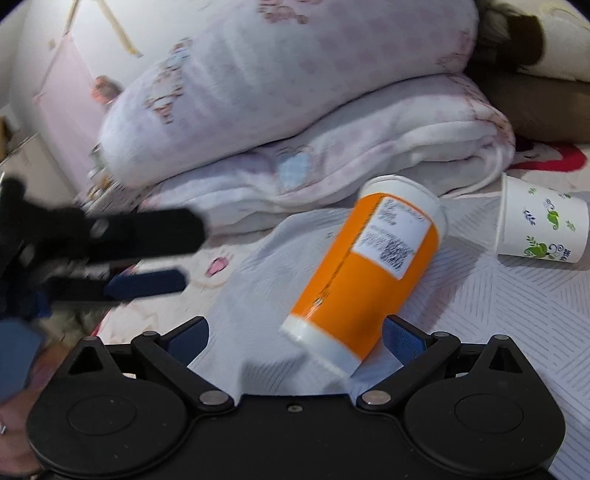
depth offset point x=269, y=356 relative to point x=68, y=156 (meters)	-1.264
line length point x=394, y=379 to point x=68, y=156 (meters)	2.432
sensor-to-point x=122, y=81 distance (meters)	0.972
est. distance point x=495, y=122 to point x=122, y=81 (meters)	1.511
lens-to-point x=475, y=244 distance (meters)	0.209
